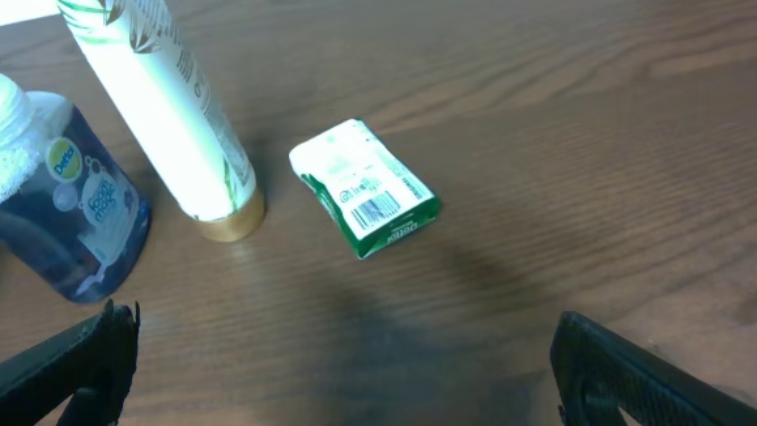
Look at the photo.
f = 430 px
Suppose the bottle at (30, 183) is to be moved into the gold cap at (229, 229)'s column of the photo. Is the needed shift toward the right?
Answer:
yes
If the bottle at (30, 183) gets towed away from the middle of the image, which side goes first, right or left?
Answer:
left
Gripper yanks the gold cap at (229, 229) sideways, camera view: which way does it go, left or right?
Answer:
right
